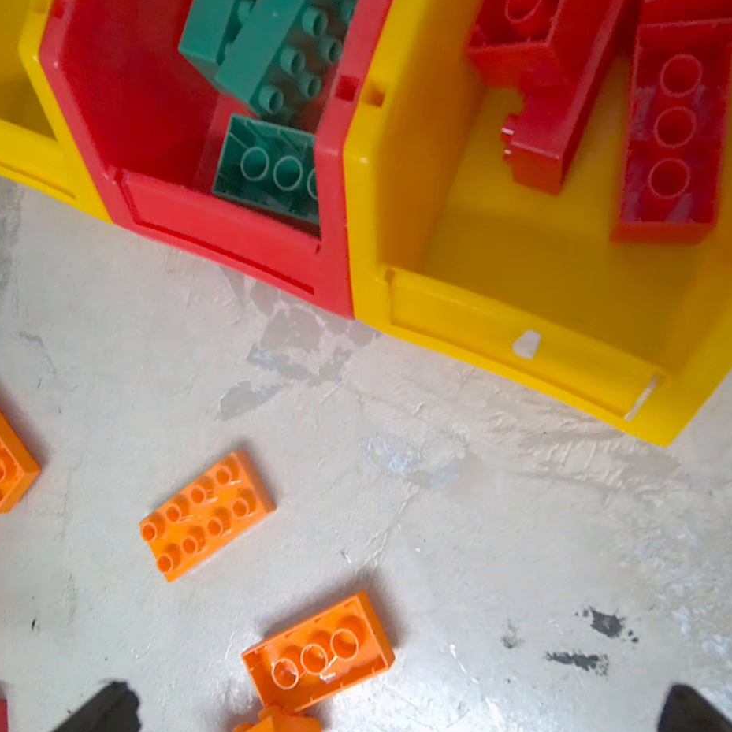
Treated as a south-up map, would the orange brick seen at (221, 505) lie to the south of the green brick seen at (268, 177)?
no
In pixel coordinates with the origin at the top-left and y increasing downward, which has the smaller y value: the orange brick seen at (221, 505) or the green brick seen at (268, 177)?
the green brick
